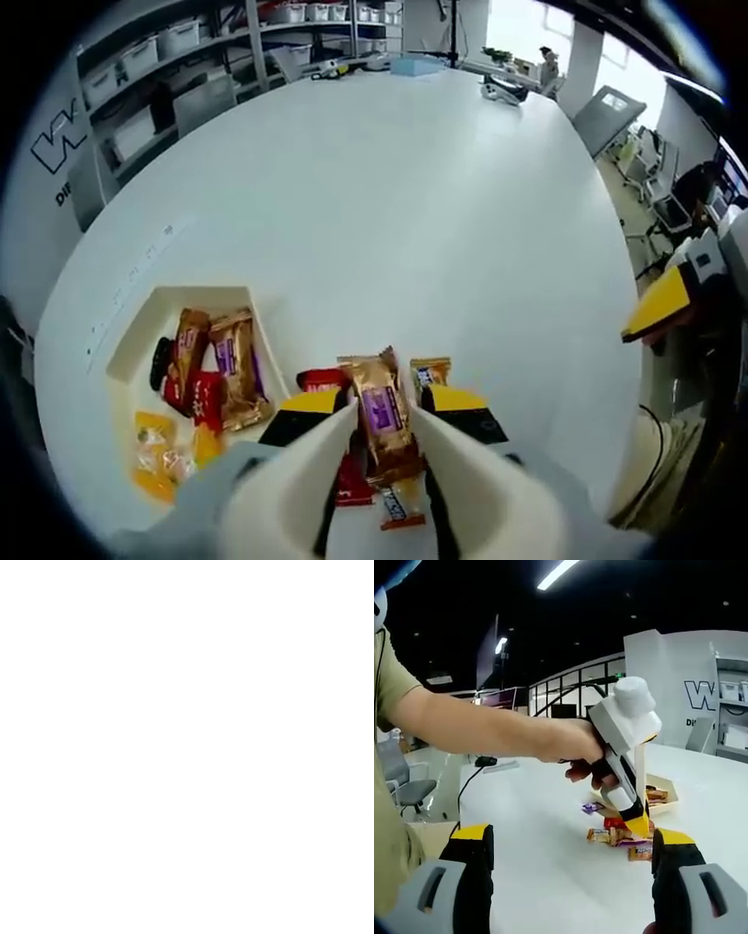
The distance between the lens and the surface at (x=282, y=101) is 22.3 inches.
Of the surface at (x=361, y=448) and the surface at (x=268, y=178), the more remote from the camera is the surface at (x=268, y=178).
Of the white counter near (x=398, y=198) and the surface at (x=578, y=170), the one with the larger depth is the surface at (x=578, y=170).
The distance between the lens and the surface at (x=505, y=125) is 16.7 inches.
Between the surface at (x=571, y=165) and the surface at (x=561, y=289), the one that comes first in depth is the surface at (x=561, y=289).
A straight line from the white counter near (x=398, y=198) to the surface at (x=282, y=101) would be 25.1 inches long.
